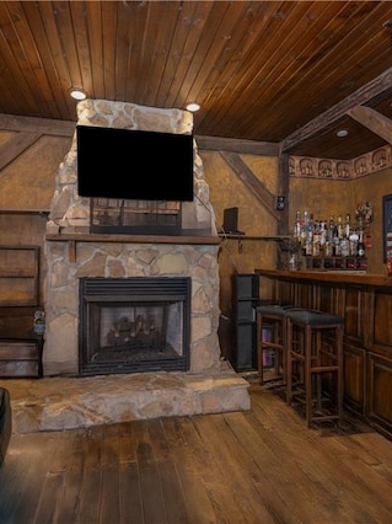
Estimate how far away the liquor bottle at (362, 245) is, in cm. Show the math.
Edges: (361, 229), (361, 257)
Actual size ≈ 34.0 cm
Size in pixels = 257 - 229 = 28 px
Focal length ≈ 350 px
Distance = focal length × actual size / size in pixels = 350 × 34.0 / 28 = 425.0 cm
